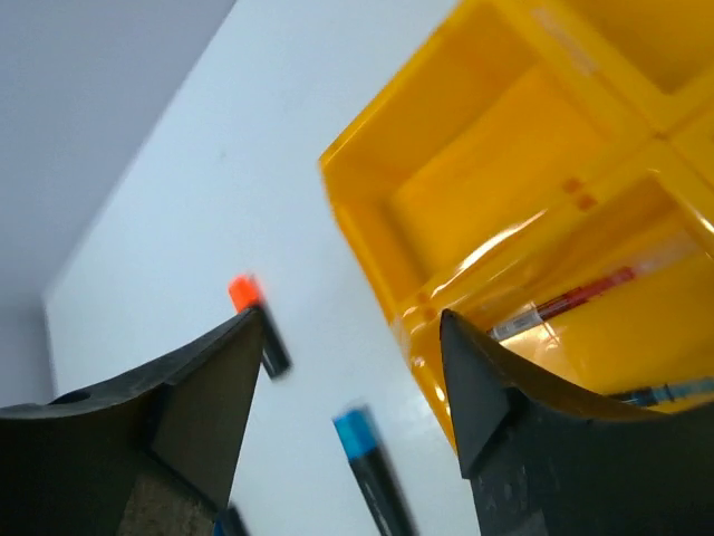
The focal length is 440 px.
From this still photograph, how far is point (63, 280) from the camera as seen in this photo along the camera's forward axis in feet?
2.483

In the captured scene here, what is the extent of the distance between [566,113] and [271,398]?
0.331 metres

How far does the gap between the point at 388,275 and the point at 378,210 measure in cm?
5.6

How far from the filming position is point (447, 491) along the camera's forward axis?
0.955 feet

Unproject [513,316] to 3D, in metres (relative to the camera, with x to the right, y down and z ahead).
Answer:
(0.090, 0.032, 0.266)

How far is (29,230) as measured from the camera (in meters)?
0.652

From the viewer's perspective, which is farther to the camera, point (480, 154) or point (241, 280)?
point (241, 280)

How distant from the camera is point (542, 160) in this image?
0.265 m

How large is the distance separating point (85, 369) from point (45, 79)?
424 mm

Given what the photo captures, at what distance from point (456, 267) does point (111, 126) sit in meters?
0.528

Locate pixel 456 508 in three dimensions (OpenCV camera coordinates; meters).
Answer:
(0.059, 0.161, 0.286)

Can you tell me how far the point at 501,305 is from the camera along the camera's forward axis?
0.252 metres

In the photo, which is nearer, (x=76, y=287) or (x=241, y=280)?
(x=241, y=280)

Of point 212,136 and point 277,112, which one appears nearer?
point 277,112

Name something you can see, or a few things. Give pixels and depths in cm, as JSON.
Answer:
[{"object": "tray", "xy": [502, 190], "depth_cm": 28.0}, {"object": "red pen", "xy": [569, 299], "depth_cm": 25.0}, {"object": "blue pen", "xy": [669, 391], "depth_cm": 21.7}]

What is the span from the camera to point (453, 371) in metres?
0.125

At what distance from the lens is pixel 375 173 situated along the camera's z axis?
12.44 inches

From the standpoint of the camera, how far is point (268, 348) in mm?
396
